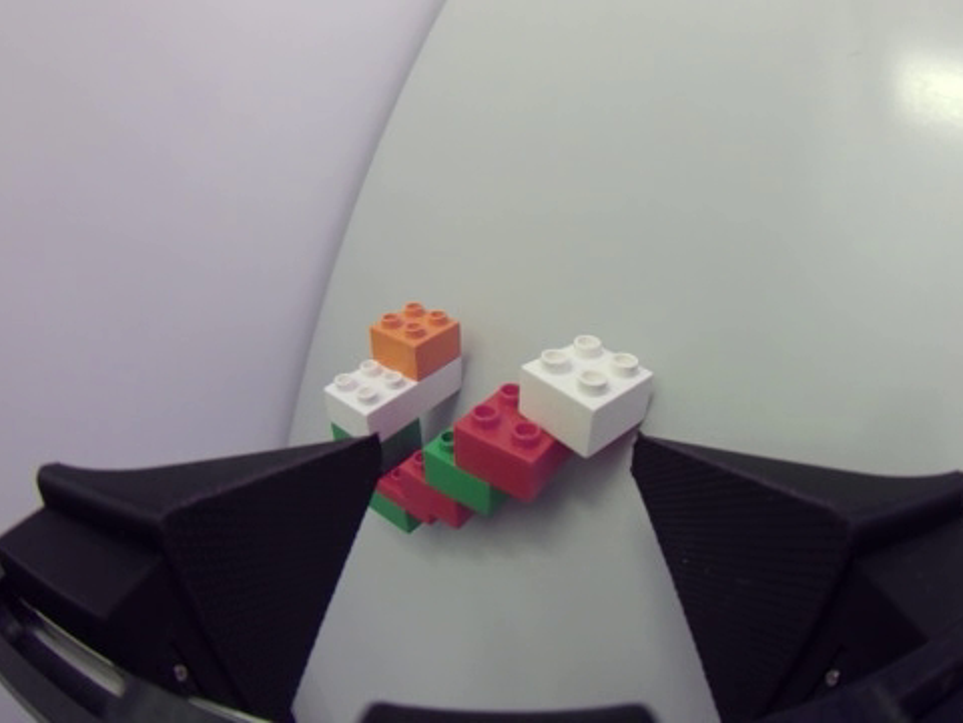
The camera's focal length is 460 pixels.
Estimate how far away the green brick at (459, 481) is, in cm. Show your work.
Physical size ≈ 3.4 cm
Edge pixels: (428, 443), (486, 513)
Apparent size = √((486 − 428)² + (513 − 443)²) = 91 px
Depth = focal length × physical size ÷ apparent size = 460 × 3.4 ÷ 91 = 17.2 cm
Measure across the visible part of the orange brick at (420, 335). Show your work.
Physical size ≈ 3.9 cm
Edge pixels: (380, 360), (450, 318)
Apparent size = √((450 − 380)² + (360 − 318)²) = 82 px
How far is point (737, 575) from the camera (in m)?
0.065
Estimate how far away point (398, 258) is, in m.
0.324
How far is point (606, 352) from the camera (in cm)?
15.8
